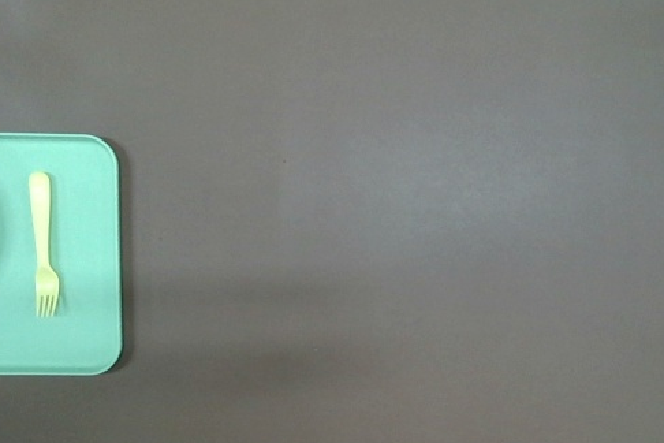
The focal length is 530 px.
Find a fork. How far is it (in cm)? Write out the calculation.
Location: (40, 179)
Opposite edges: (40, 171), (48, 316)
Size in the image = √((48 − 40)² + (316 − 171)²) = 145 px
True size ≈ 15.9 cm
Distance = focal length × true size / size in the image = 530 × 15.9 / 145 = 58.1 cm
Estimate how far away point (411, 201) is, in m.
0.593
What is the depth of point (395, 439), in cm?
61.2
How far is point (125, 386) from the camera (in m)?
0.596
